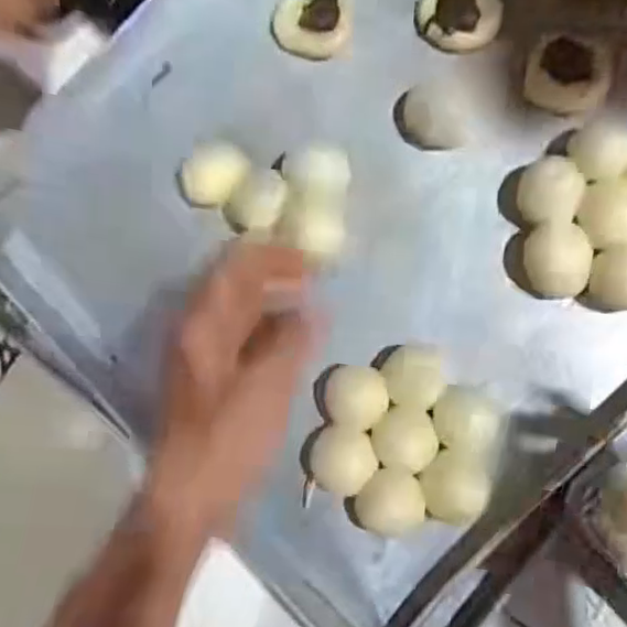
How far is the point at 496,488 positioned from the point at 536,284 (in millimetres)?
138

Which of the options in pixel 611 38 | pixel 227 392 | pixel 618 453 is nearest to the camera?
pixel 227 392

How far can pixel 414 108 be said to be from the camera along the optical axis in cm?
49.7

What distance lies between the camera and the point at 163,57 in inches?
20.86

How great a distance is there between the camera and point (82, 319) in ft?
1.93

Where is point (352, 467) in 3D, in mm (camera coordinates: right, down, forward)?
(26, 103, 456)

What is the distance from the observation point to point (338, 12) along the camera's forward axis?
1.713 ft

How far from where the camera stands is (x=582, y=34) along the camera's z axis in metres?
0.48

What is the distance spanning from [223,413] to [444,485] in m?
0.19

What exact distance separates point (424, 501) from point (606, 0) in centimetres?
35.7

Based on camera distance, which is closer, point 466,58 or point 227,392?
point 227,392

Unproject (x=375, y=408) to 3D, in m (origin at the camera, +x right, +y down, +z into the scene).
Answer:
(0.042, 0.063, 0.456)

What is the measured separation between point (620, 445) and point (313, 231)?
25.0cm

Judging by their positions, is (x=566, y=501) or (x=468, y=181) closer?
(x=566, y=501)

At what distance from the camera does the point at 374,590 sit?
1.499 ft

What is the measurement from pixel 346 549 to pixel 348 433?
0.08 meters

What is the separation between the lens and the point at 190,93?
0.54m

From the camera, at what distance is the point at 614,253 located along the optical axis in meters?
0.44

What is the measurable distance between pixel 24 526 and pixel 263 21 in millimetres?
565

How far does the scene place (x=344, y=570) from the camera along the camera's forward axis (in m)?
0.47

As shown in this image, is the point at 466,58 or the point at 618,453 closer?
the point at 618,453

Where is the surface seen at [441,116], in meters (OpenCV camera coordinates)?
(0.090, -0.134, 0.493)

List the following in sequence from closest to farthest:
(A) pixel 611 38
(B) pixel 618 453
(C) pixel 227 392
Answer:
(C) pixel 227 392, (B) pixel 618 453, (A) pixel 611 38
